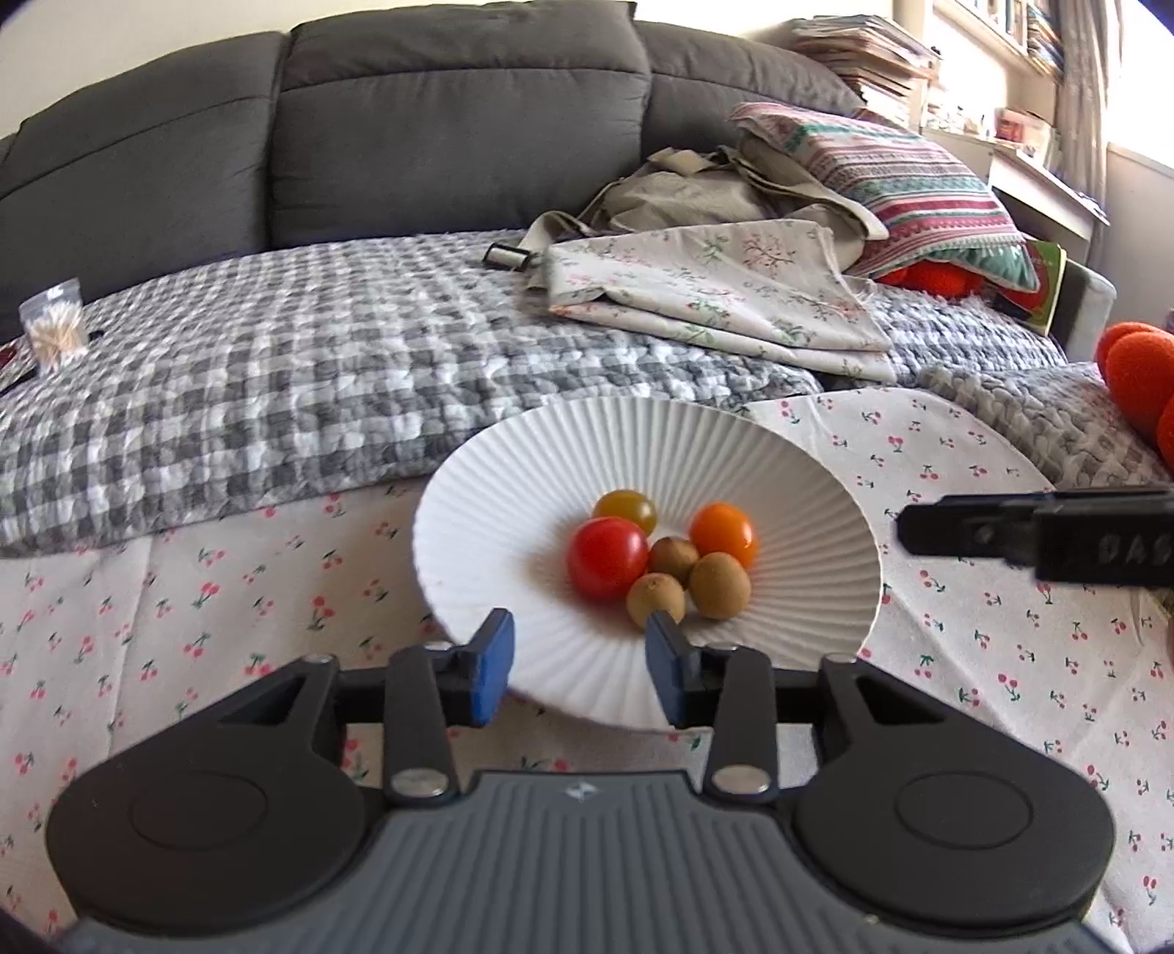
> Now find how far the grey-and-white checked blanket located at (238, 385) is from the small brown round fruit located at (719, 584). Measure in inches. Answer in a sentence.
A string stretched from the small brown round fruit located at (719, 584) to the grey-and-white checked blanket located at (238, 385) would measure 12.2 inches.
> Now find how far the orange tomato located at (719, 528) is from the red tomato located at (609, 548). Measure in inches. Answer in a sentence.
A string stretched from the red tomato located at (609, 548) to the orange tomato located at (719, 528) would measure 2.2 inches.
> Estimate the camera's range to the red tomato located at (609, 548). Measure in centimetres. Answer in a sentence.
From where the picture was taken, the red tomato located at (609, 548) is about 23.9 centimetres away.
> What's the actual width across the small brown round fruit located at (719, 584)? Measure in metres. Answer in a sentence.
The small brown round fruit located at (719, 584) has a width of 0.026 metres.
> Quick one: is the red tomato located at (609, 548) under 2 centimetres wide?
no
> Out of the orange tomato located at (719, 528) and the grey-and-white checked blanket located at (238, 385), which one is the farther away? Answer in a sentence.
Of the orange tomato located at (719, 528) and the grey-and-white checked blanket located at (238, 385), the camera is farther from the grey-and-white checked blanket.
